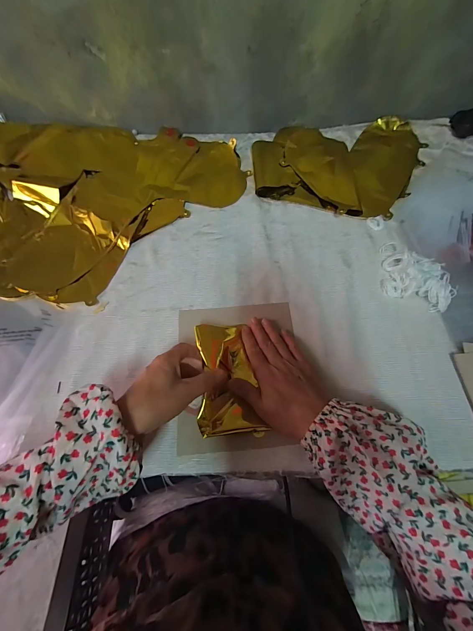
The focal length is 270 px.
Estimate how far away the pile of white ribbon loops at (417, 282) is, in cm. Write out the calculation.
Endpoints: (380, 259), (456, 294)
Actual size ≈ 12.4 cm
Size in pixels = √((456 − 380)² + (294 − 259)²) = 84 px
Depth = focal length × actual size / size in pixels = 270 × 12.4 / 84 = 39.9 cm
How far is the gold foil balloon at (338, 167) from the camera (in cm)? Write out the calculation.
Endpoints: (252, 164), (421, 164)
Actual size ≈ 31.3 cm
Size in pixels = 421 − 252 = 169 px
Depth = focal length × actual size / size in pixels = 270 × 31.3 / 169 = 50.0 cm
